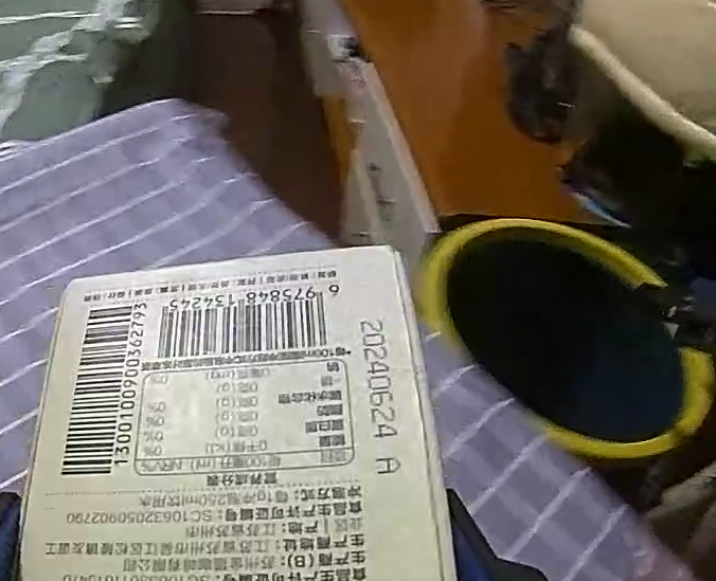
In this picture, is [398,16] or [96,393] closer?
[96,393]

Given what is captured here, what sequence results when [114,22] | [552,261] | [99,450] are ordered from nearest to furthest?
1. [99,450]
2. [552,261]
3. [114,22]

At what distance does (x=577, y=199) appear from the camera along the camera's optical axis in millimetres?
838

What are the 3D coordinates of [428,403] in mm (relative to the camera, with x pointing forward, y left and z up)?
(113, -13, -20)

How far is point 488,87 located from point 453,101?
0.357ft

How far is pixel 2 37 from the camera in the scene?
3.292ft

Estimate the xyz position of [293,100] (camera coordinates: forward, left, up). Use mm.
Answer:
(2239, 208, 676)

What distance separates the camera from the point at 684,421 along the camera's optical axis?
40.7 centimetres

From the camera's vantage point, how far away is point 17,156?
396mm

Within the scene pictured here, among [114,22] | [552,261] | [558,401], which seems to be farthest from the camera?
[114,22]

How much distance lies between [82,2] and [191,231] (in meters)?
1.07

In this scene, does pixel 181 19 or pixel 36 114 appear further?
pixel 181 19

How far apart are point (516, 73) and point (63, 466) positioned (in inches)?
43.18

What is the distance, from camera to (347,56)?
148.3cm

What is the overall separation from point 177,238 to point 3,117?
564mm

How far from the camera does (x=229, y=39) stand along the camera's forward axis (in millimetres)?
2622

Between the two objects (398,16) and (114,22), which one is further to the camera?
(398,16)

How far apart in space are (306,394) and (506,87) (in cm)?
107.3

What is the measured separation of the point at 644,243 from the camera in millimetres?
655

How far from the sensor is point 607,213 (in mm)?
818

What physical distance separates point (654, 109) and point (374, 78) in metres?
0.62

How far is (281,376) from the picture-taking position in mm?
116

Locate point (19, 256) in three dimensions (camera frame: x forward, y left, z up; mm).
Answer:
(354, 201, 23)
